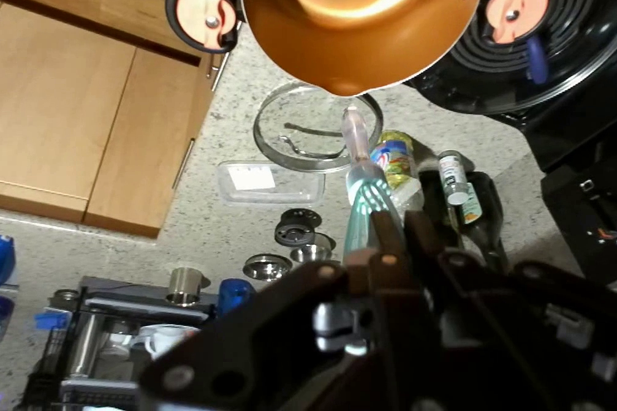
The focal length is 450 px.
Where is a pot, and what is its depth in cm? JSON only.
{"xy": [356, 27], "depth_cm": 56.7}
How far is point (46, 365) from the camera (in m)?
1.514
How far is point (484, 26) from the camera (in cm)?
43.0
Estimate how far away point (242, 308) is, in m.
0.105
